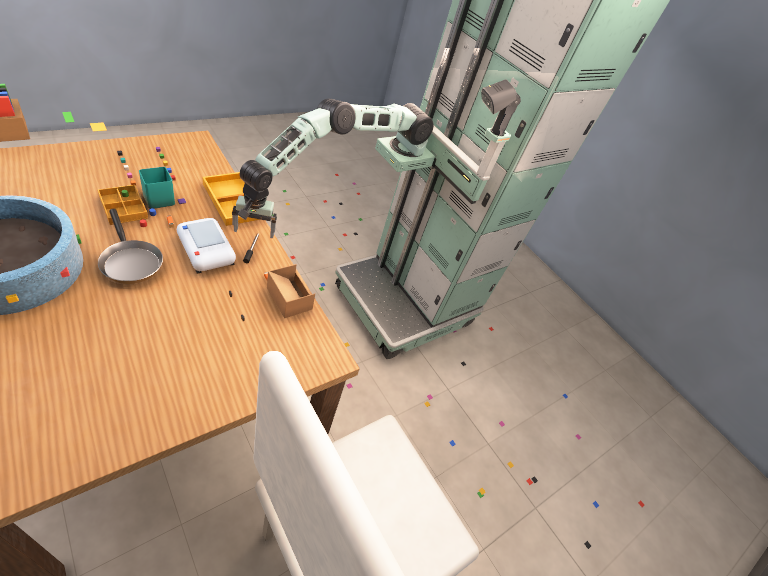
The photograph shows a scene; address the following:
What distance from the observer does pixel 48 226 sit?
138.3 cm

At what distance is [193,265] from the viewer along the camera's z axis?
1.455 meters

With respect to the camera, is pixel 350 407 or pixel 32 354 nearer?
pixel 32 354

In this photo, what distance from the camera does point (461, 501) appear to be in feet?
6.266

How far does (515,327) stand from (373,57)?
2569 millimetres

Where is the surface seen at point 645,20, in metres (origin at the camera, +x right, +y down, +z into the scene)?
(0.811, -0.830, 1.406)

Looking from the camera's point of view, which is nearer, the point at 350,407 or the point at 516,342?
the point at 350,407

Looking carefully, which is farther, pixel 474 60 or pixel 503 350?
pixel 503 350

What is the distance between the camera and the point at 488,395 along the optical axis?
7.560 feet

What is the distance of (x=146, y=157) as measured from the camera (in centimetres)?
180.9

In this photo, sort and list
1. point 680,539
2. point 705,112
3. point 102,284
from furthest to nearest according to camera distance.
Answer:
point 705,112, point 680,539, point 102,284

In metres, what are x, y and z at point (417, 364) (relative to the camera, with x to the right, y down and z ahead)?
(0.172, 0.393, 2.331)

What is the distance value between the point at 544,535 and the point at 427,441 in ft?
1.982

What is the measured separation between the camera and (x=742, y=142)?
207.6 cm

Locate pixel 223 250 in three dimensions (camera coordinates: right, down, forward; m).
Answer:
(-0.529, -0.124, 1.493)

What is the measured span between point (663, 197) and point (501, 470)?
1662 millimetres

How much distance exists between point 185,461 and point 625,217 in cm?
256.4

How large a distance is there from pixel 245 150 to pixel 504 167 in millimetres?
2204

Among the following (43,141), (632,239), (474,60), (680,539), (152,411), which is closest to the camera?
(152,411)

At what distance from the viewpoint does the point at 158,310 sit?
53.19 inches

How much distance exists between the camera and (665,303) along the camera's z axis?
255.5 centimetres

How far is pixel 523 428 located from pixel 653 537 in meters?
0.689

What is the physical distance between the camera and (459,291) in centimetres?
213.9
